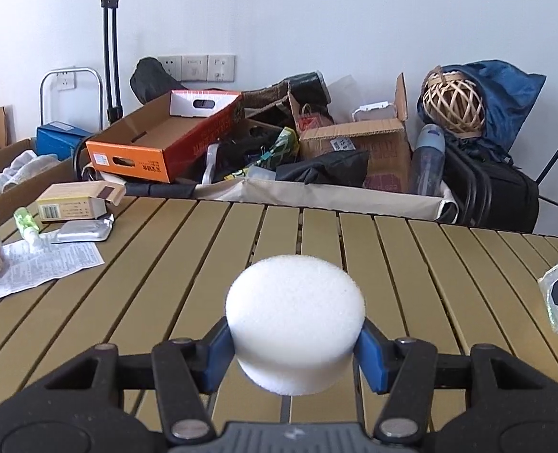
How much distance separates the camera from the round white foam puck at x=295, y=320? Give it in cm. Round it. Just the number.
12
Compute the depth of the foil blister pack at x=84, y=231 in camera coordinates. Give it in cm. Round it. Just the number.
48
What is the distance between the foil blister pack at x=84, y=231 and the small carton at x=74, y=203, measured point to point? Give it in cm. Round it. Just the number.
7
